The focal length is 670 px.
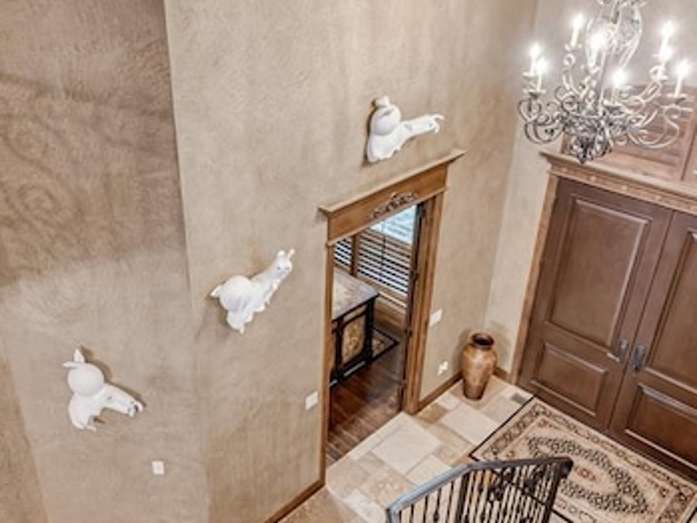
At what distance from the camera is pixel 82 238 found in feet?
11.6

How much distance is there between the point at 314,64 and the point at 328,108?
33 centimetres

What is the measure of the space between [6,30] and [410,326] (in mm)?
4361

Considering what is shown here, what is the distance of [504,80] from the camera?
565 cm

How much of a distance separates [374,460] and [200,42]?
4307mm

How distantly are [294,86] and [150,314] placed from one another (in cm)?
157

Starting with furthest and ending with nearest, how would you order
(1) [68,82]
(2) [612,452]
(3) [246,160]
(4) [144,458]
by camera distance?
1. (2) [612,452]
2. (4) [144,458]
3. (3) [246,160]
4. (1) [68,82]

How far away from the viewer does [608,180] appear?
5.71 metres

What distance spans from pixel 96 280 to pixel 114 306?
0.20 meters

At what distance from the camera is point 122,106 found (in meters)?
3.15

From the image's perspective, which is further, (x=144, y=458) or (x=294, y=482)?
(x=294, y=482)

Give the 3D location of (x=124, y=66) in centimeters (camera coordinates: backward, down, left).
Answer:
(-305, -94, 108)

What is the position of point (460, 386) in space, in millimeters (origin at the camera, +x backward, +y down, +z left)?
(-7160, 1274, -1110)

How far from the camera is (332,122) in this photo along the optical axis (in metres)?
4.17

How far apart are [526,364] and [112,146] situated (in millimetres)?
5050

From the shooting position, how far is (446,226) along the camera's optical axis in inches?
230

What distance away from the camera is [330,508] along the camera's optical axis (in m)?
5.70

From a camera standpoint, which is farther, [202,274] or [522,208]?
[522,208]

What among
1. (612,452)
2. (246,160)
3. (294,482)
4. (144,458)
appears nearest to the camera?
(246,160)

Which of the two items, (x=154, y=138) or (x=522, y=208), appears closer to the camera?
(x=154, y=138)

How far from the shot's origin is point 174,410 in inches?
166

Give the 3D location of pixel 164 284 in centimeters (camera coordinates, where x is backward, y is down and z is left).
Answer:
(-369, 13, 105)

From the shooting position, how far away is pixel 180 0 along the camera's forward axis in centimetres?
297
